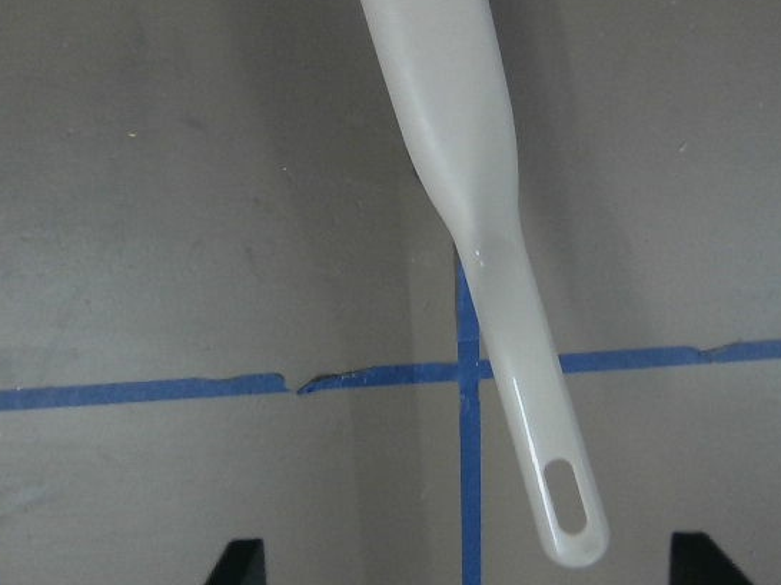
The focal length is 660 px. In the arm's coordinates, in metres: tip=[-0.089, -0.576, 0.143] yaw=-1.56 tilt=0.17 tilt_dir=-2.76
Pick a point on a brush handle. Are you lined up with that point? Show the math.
Brush handle: pixel (429, 16)
Going straight down, the gripper lands at: (422, 359)
Offset right in the picture ≈ 0.000 m
Offset up in the picture ≈ 0.135 m
Picture right, in the arm's axes = (cos(yaw), sin(yaw)) = (cos(-1.56), sin(-1.56)) = (0.011, -1.000)
Picture up, in the arm's axes = (-sin(yaw), cos(yaw)) = (1.000, 0.011)
Move = offset right × picture right + offset up × picture up = 0.000 × (0.011, -1.000) + 0.135 × (1.000, 0.011) = (0.135, 0.001) m
Goal = tip + move = (-0.089, -0.576) + (0.135, 0.001) = (0.046, -0.575) m
Distance to move = √(0.135² + 0.001²) = 0.135 m
Lined up (within 0.02 m)? 0.135 ≥ 0.02, so no
